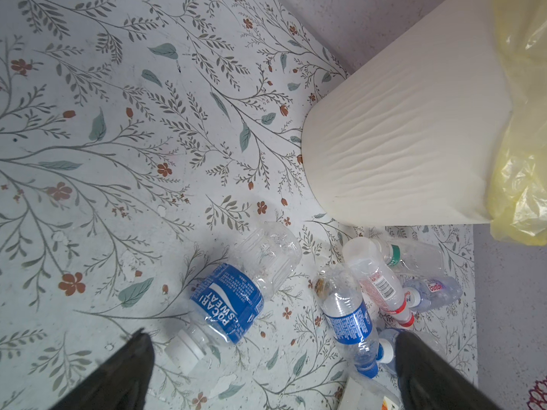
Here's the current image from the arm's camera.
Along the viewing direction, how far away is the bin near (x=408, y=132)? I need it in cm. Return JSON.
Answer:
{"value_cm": 25.5}
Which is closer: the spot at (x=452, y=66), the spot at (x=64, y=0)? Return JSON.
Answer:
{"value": "spot at (x=452, y=66)"}
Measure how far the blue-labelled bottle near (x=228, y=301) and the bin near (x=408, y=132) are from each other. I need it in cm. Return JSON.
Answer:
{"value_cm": 23.4}
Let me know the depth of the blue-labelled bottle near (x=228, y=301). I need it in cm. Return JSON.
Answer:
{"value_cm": 23.9}
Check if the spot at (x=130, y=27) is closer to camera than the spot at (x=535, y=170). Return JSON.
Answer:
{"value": false}
